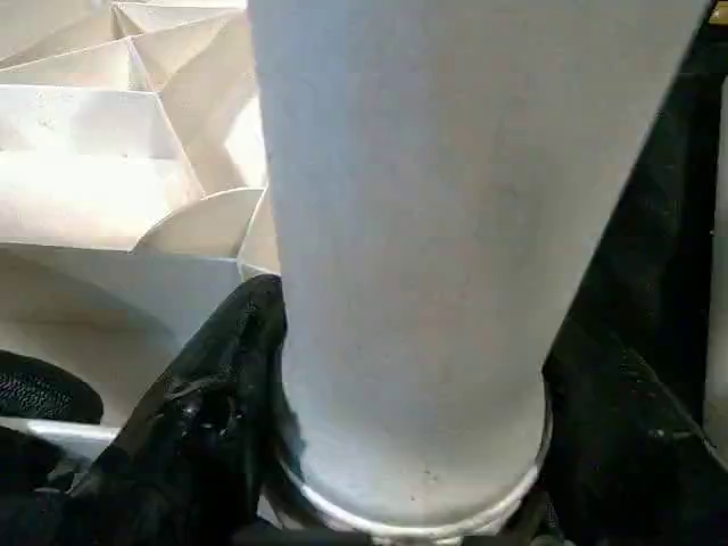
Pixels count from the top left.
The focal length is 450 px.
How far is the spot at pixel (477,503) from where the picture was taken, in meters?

About 0.076 meters

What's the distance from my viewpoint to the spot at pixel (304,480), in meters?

About 0.080 meters

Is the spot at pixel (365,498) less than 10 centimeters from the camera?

Yes

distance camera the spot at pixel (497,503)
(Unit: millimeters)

About 77 millimeters

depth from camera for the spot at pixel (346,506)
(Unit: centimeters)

About 7.7 centimeters

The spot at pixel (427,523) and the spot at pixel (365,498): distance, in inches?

About 0.4 inches

